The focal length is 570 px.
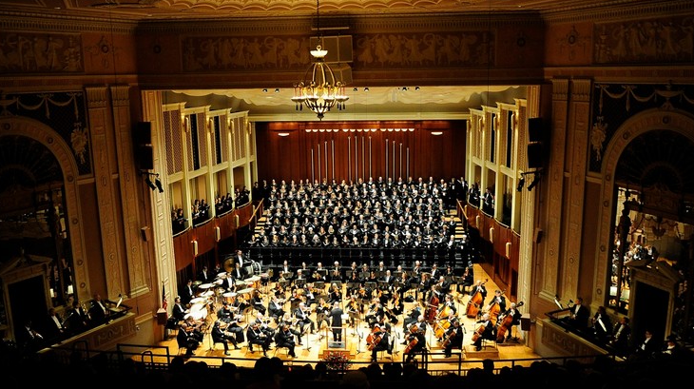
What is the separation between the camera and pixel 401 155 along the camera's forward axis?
2382 centimetres

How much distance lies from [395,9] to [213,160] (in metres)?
9.33

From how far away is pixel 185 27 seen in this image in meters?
11.6

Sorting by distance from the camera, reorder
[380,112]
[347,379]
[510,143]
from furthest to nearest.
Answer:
1. [380,112]
2. [510,143]
3. [347,379]

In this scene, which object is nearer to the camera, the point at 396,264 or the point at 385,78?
the point at 385,78

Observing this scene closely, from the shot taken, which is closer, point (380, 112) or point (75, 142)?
point (75, 142)

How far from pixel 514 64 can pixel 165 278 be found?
8900mm

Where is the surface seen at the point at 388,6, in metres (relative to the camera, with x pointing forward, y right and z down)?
(10.36, 0.75, -3.43)

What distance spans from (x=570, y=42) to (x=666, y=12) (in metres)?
2.07

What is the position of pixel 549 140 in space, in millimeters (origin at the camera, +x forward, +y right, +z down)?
(11388, 4051, -1082)

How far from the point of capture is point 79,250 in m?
11.0

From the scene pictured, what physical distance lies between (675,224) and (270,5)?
25.3 feet

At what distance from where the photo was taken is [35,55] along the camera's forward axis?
1009 cm

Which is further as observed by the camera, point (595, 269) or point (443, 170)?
point (443, 170)

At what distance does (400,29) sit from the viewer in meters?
11.4

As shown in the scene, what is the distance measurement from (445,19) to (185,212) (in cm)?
897

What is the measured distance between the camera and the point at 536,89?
37.5 ft

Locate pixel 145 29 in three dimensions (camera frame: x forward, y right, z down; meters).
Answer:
(11.67, -4.14, -3.39)

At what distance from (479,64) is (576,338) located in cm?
548

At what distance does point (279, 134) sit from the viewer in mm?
23468

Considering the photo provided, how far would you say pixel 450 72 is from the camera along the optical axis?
11.4 meters

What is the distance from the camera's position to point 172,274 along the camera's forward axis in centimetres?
1340

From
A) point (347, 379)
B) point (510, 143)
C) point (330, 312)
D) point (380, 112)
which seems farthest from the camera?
point (380, 112)
